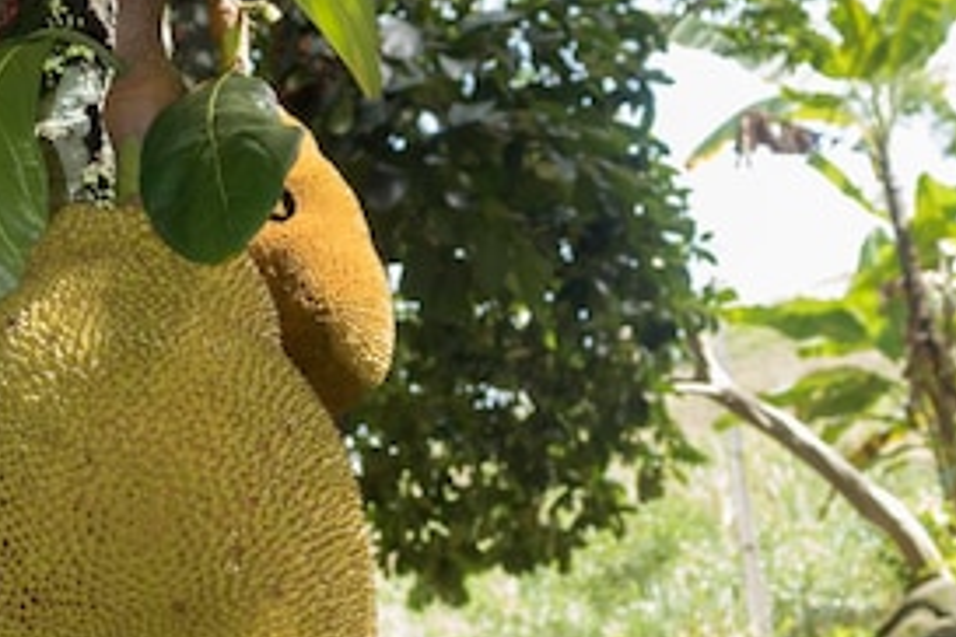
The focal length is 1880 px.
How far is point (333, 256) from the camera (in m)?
1.00
